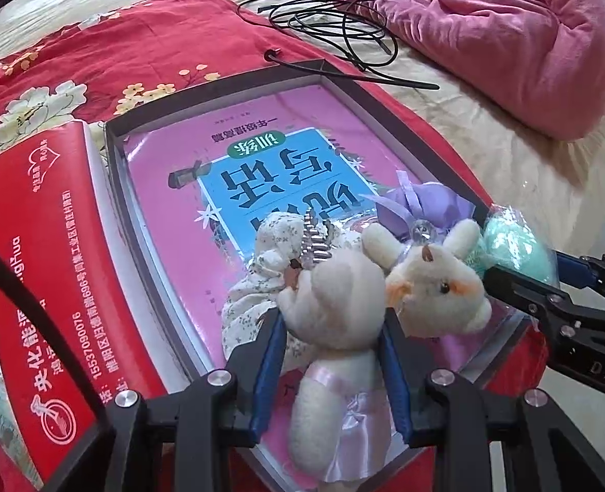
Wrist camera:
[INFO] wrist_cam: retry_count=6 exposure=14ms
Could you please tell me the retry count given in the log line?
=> The retry count is 6.
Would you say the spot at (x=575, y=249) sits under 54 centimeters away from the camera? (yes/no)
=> Yes.
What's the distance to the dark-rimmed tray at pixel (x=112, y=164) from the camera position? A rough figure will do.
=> 19 centimeters.
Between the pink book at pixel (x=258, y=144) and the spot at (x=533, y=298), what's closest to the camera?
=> The spot at (x=533, y=298).
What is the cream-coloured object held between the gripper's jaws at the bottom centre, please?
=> It is a small plush toy.
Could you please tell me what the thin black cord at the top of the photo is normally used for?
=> A cord like that is normally used to carry power or signals between devices.
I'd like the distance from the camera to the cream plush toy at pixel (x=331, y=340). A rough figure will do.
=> 10 centimeters.
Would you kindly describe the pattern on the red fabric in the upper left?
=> White and yellow flowers
